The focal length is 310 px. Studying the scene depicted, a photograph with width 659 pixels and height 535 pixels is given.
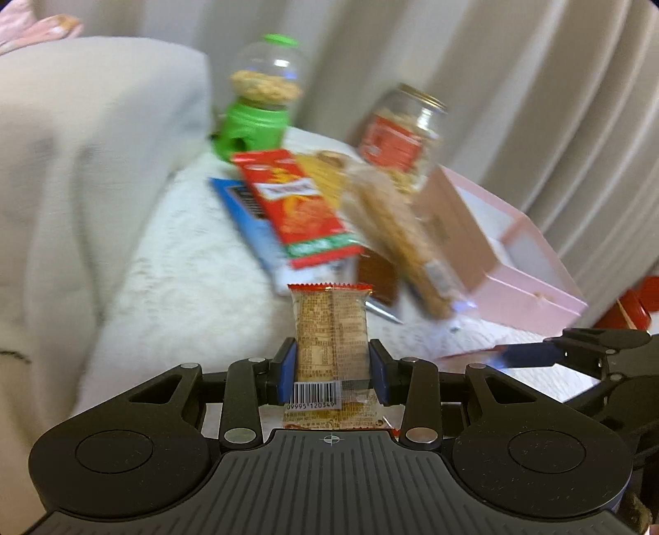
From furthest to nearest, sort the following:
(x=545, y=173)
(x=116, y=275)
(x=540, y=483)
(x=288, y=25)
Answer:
1. (x=545, y=173)
2. (x=288, y=25)
3. (x=116, y=275)
4. (x=540, y=483)

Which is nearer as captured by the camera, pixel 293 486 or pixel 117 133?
pixel 293 486

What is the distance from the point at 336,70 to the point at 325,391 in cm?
48.1

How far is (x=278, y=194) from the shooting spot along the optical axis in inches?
10.34

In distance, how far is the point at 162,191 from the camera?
0.236 meters

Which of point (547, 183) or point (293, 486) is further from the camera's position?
point (547, 183)

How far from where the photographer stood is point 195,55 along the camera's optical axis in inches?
8.45

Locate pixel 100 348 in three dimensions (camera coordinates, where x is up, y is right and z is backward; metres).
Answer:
(-0.045, -0.133, -0.138)

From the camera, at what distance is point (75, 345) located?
0.383 feet

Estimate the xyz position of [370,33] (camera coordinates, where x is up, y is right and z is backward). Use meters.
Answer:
(0.367, 0.062, -0.373)

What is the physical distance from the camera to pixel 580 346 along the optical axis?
0.157 m

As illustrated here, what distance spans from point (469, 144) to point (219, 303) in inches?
21.09

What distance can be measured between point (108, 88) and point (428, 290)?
11.02 inches

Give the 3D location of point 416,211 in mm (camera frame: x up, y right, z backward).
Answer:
(80, 119, -409)

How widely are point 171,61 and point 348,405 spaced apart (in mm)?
257

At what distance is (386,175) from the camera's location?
0.359 m

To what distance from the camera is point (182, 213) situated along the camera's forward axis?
23.6 centimetres

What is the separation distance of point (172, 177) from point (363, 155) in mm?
307

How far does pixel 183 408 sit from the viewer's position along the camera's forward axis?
2.62 inches

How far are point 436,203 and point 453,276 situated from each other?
4.95 inches

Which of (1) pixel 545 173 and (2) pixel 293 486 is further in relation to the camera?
(1) pixel 545 173

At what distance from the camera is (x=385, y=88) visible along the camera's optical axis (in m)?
0.432

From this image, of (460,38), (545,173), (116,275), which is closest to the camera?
(116,275)
